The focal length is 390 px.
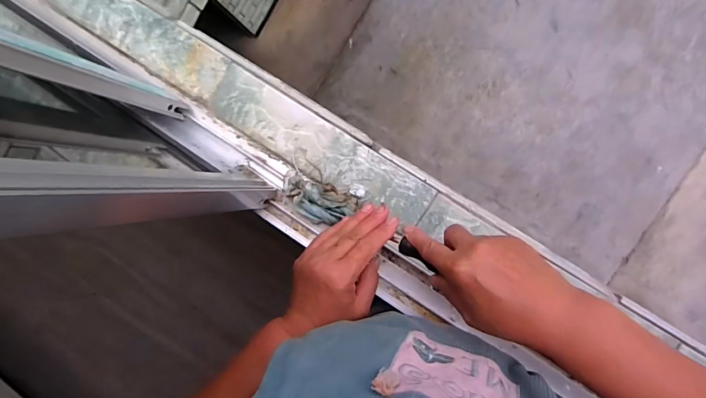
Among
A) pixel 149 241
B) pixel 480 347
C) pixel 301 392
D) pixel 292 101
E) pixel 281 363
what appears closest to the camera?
pixel 301 392

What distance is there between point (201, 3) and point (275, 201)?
5.296ft

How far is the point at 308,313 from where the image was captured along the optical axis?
0.388 metres

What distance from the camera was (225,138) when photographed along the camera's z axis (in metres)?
0.494

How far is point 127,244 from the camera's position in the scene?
1.419 m

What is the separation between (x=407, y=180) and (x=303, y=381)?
25.5cm

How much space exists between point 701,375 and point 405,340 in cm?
20.5

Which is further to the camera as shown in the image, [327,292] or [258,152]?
[258,152]

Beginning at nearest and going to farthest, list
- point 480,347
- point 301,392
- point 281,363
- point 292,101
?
point 301,392
point 281,363
point 480,347
point 292,101

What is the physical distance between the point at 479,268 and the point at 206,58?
41.3cm

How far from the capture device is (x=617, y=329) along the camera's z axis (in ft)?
0.907

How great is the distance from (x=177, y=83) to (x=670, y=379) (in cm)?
56.6

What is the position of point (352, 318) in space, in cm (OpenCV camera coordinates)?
(-0.1, 11.7, 38.7)

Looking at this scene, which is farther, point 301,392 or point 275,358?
point 275,358

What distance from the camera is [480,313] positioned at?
1.035 ft

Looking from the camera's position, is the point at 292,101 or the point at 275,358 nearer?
the point at 275,358

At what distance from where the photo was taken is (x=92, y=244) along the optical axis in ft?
4.686

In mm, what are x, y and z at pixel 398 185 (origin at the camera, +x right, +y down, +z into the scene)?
(52, -16, 456)

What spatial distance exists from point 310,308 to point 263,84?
0.276 m

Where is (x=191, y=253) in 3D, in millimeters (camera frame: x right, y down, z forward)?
(-562, 190, 1372)

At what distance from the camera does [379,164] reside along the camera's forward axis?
0.463 metres

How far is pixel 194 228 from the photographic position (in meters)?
1.335

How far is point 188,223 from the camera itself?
4.371ft
